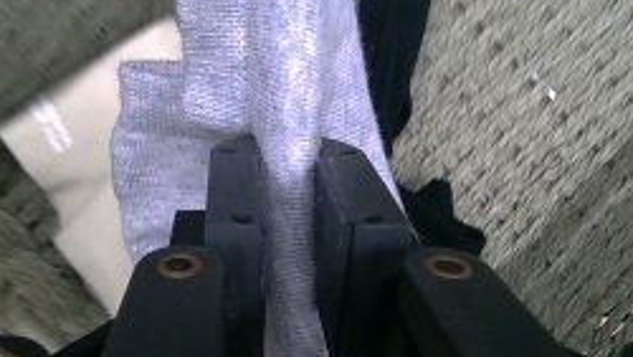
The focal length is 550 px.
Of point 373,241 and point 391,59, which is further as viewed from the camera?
point 391,59

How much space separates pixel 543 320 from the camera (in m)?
0.237

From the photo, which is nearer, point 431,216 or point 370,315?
point 370,315

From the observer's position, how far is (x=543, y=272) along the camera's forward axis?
9.34 inches

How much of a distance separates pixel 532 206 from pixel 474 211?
2.4cm

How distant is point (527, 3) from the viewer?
23.3 centimetres

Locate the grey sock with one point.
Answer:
(267, 34)

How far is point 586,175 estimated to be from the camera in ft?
0.785

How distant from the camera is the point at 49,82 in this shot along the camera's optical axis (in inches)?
8.01

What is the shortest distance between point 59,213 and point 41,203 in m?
0.018

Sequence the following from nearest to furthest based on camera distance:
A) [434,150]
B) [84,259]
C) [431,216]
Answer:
1. [84,259]
2. [431,216]
3. [434,150]

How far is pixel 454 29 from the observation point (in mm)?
229

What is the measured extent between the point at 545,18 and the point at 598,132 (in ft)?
0.168

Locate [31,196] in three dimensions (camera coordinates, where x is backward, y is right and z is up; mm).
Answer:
(-203, -111, -7)

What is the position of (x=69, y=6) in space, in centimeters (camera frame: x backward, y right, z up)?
(-20.4, -9.6, 6.7)

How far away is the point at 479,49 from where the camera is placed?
0.757ft

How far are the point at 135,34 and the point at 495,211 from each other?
0.161 meters

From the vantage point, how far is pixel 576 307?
239 mm
